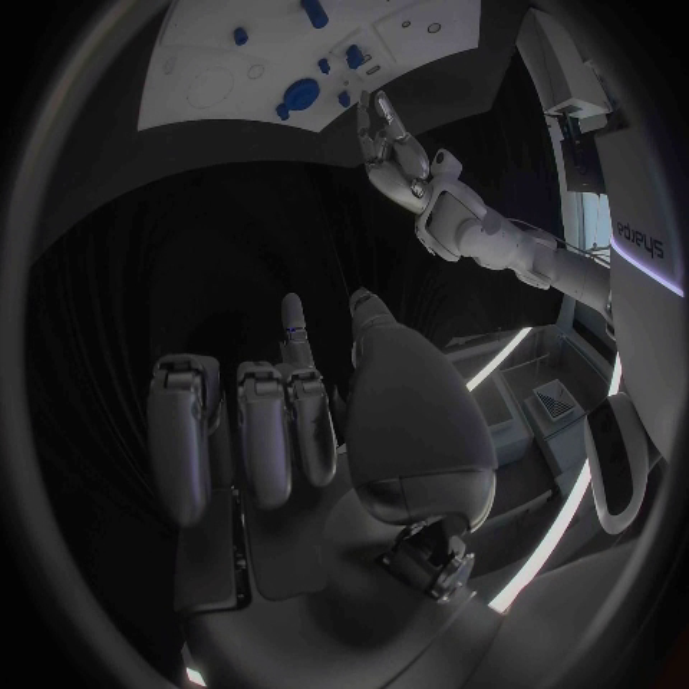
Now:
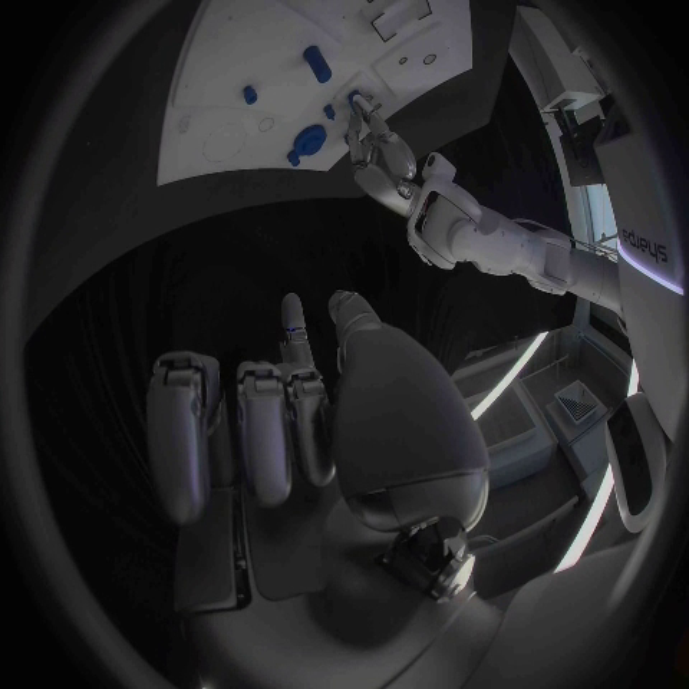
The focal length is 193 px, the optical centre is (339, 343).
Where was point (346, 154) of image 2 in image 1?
[340, 118]
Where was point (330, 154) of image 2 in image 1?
[323, 113]
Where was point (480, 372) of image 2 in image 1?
[461, 360]
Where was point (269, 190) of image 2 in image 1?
[255, 145]
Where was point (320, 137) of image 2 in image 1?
[313, 91]
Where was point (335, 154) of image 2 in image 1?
[327, 114]
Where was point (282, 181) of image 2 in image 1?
[269, 137]
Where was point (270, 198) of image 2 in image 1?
[256, 155]
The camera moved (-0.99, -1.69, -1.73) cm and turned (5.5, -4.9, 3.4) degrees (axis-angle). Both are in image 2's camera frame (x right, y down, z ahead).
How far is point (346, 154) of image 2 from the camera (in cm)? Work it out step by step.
Same point in image 1: (340, 118)
Lens distortion: too large to triangulate
Estimated depth ≈ 37.9 cm
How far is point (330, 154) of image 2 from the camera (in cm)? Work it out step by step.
Same point in image 1: (323, 113)
Lens distortion: too large to triangulate
Estimated depth ≈ 34.9 cm
